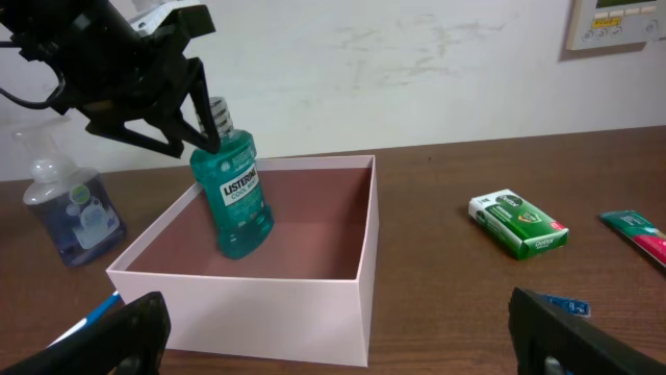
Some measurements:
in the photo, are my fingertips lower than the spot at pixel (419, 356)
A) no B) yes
A
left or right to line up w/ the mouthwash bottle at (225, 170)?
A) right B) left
B
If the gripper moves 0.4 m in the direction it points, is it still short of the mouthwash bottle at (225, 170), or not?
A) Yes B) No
B
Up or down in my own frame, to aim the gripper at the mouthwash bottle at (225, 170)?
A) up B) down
B
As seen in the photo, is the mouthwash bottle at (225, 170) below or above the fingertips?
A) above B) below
A
